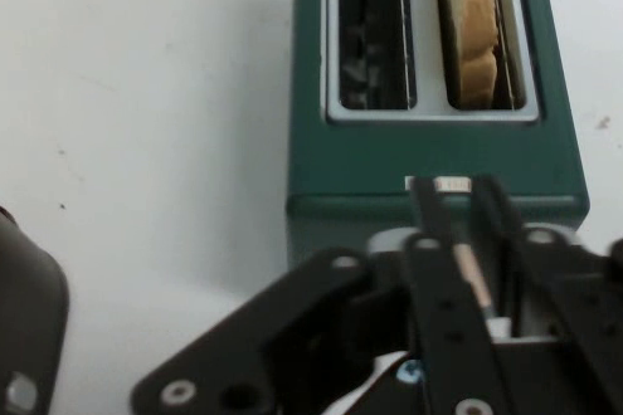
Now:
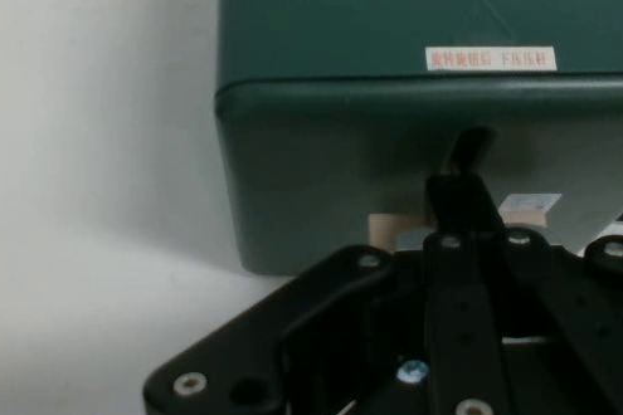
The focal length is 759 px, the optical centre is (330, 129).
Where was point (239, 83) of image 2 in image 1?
[300, 195]
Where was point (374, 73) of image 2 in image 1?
[376, 191]
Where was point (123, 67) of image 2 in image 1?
[210, 167]
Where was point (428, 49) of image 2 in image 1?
[406, 177]
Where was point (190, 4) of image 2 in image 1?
[258, 121]
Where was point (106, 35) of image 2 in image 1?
[198, 144]
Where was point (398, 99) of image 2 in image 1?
[389, 206]
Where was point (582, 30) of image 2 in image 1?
[496, 168]
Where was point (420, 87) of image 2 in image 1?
[401, 200]
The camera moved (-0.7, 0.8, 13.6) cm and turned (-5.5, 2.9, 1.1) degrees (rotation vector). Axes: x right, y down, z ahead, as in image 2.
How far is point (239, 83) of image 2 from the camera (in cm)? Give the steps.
In image 1: (300, 195)
Lens distortion: small
With the camera's turn undone = (300, 195) rotated by (5.5, -2.9, -1.1) degrees = (262, 123)
Disparity in y = 123 - 83 = 40 px
Pixels from centre = 123 - 129 = -6 px
Depth = (focal length · move down - pixels from centre · move ahead) / disparity = (759 · 0.8 - (-6) · 13.6) / 40 = (607.2 - (-81.6)) / 40 = 688.8 / 40 = 17.2 cm
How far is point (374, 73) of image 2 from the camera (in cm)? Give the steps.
In image 1: (376, 191)
Lens distortion: small
With the camera's turn undone = (376, 191) rotated by (5.5, -2.9, -1.1) degrees = (338, 117)
Disparity in y = 117 - 73 = 44 px
Pixels from centre = 117 - 129 = -12 px
Depth = (focal length · move down - pixels from centre · move ahead) / disparity = (759 · 0.8 - (-12) · 13.6) / 44 = (607.2 - (-163.2)) / 44 = 770.4 / 44 = 17.5 cm
